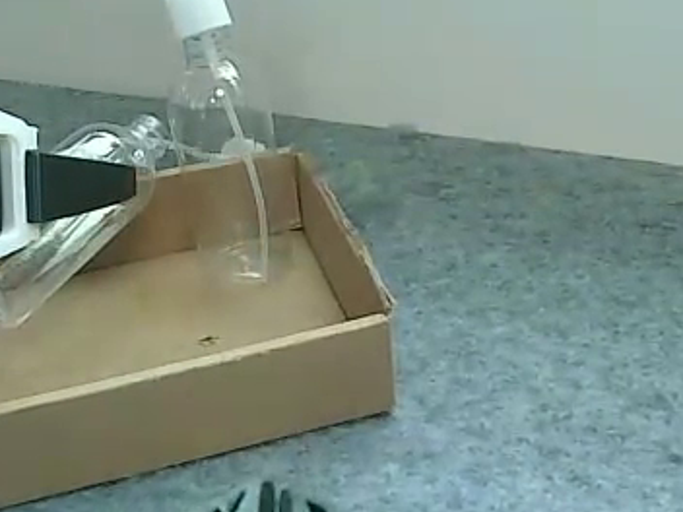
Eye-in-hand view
> how far apart the point at (480, 447) and the box seen at (163, 383)
Answer in millimetres. Number only.
106
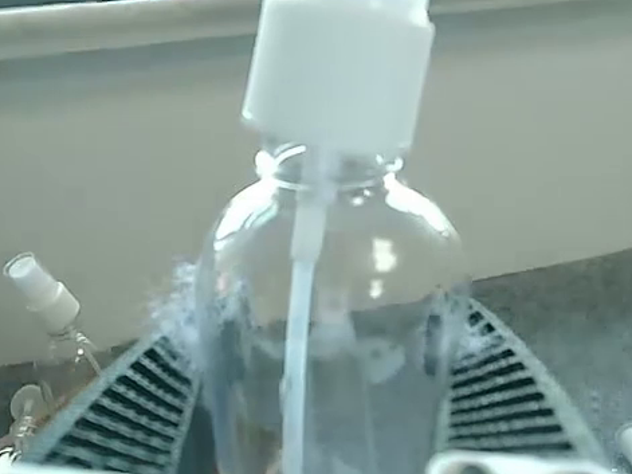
> how far apart the point at (125, 294) and the point at (404, 294)
Answer in millimetres. Number only.
425
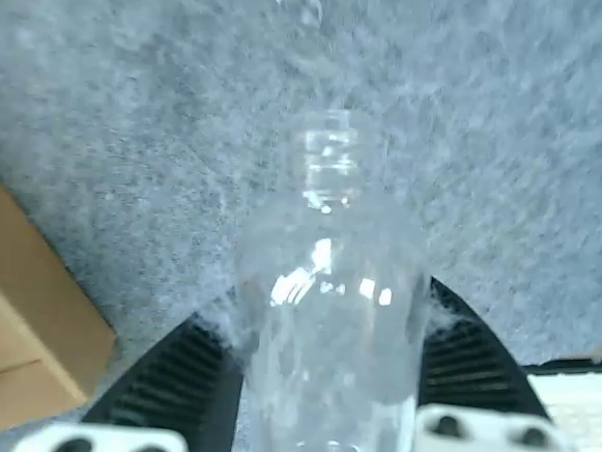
> how far apart the point at (458, 361) and the point at (599, 153)
Answer in millimetres. Number only.
134
